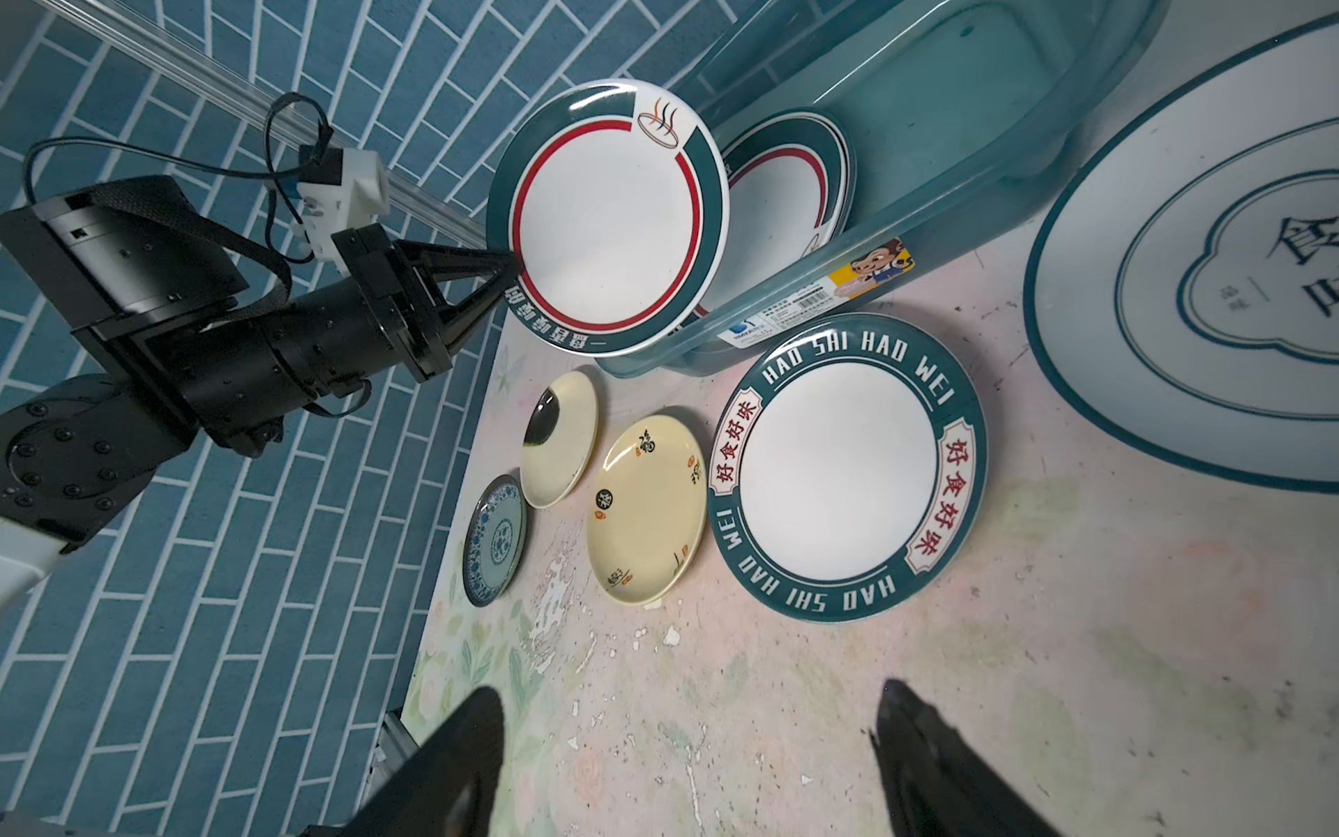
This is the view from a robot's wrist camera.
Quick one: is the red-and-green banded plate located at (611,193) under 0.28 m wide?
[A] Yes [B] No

A

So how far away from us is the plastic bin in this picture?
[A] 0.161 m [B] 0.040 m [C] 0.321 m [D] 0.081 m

C

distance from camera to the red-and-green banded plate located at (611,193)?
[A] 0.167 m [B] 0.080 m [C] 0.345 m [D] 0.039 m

C

